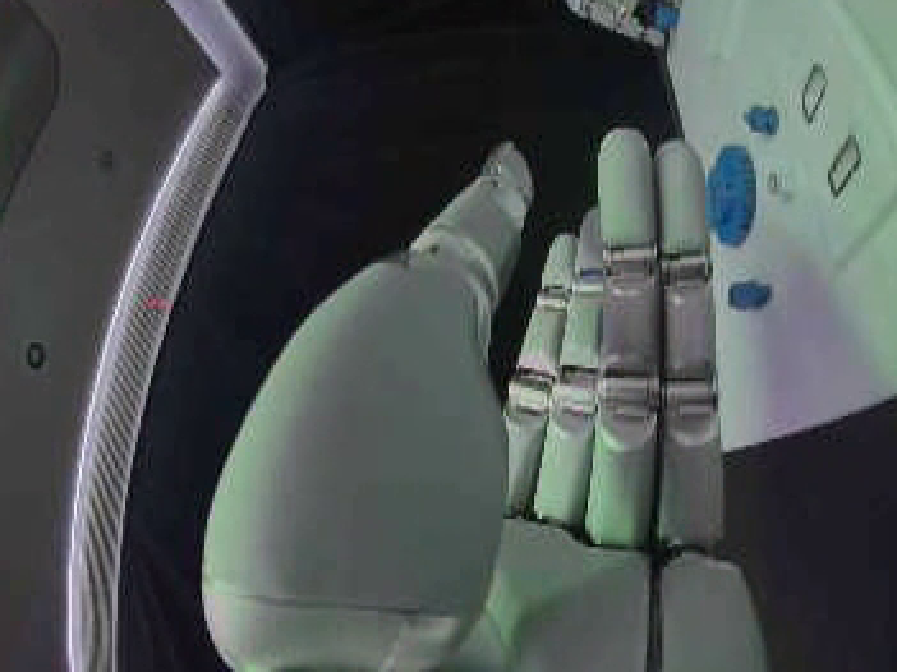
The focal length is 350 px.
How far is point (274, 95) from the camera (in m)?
1.260
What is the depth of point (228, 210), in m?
1.089
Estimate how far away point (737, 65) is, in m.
0.174
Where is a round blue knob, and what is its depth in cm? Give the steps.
Position in the image: (729, 185)
Edges: (732, 146), (732, 244)
Apparent span = 244 - 146 = 98 px
Real span ≈ 5.6 cm
Depth = focal length · real span / apparent span = 350 · 5.6 / 98 = 20.0 cm
